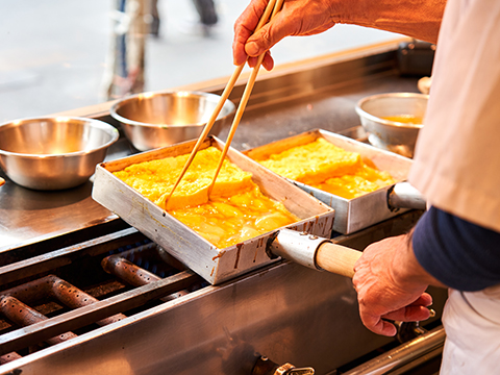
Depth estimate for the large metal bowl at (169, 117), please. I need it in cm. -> 121.9 cm
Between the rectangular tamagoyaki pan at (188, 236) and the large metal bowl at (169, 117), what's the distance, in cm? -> 40.6 cm
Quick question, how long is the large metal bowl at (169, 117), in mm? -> 178 mm
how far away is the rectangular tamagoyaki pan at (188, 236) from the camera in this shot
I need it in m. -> 0.848 m
